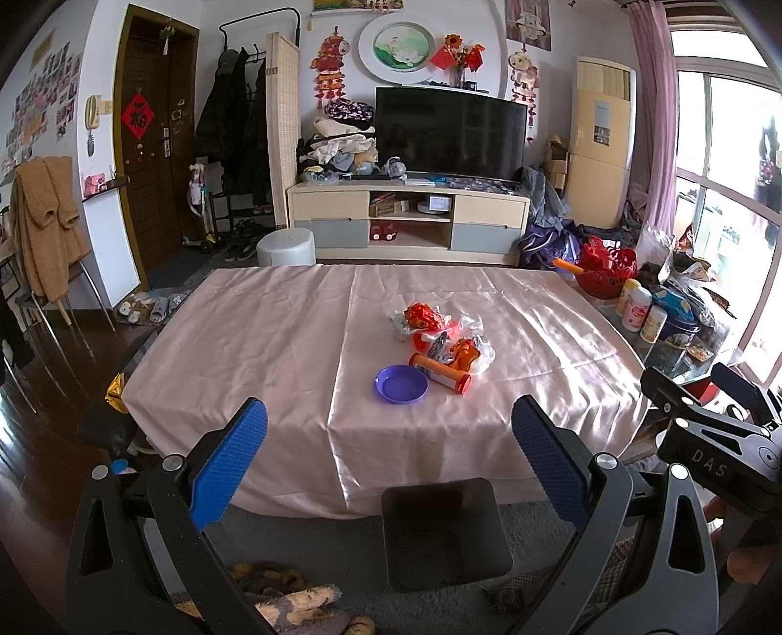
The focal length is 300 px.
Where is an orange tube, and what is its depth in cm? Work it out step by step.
Pixel: (452, 378)
Edge pixels: (411, 357), (469, 386)
Span in pixels = sqrt((469 - 411)^2 + (386 - 357)^2) = 65 px
Actual span: about 9.8 cm
Distance from the camera = focal length * actual span / span in pixels = 300 * 9.8 / 65 = 45.2 cm
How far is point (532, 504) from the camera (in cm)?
59.0
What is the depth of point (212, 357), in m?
0.47
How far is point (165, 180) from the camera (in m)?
1.74
